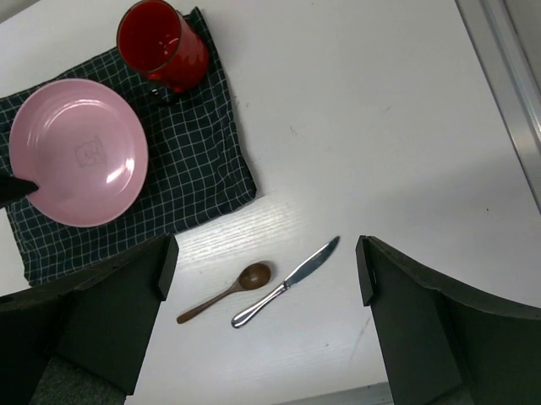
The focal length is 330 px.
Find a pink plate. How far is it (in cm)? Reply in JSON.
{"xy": [78, 143], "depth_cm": 46.8}
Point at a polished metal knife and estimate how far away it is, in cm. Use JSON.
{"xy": [310, 265], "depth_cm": 42.6}
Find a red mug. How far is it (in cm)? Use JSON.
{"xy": [158, 45], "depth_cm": 45.0}
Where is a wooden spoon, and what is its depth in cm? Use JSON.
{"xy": [254, 276], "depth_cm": 42.8}
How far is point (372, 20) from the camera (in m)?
0.411
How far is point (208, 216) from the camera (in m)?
0.443
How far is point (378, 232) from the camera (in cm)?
40.8
